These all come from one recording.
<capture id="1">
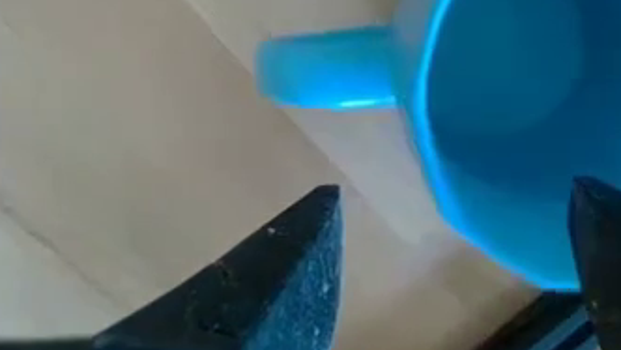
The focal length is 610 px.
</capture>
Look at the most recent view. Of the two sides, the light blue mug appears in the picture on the right.
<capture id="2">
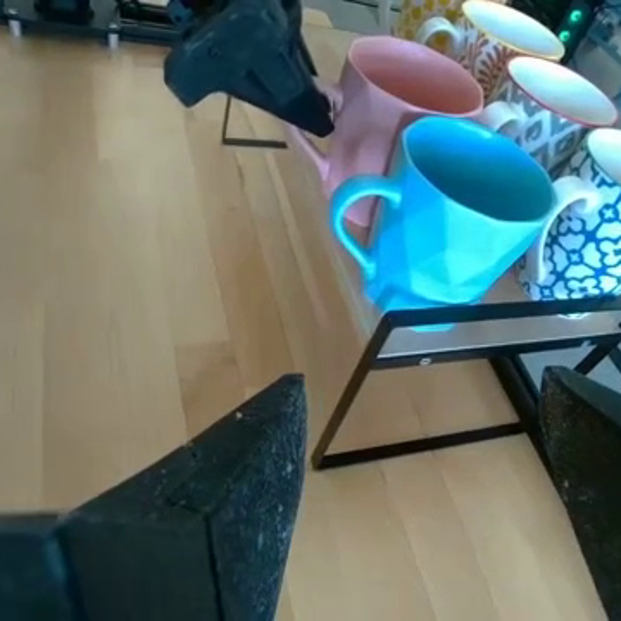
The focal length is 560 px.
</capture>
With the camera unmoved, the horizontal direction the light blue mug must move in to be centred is left.
